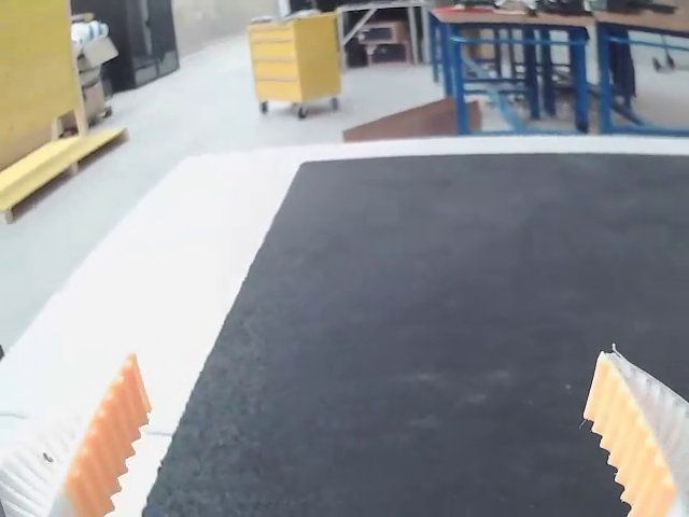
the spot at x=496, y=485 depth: 339 millimetres.
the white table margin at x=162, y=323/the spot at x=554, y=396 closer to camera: The spot at x=554, y=396.
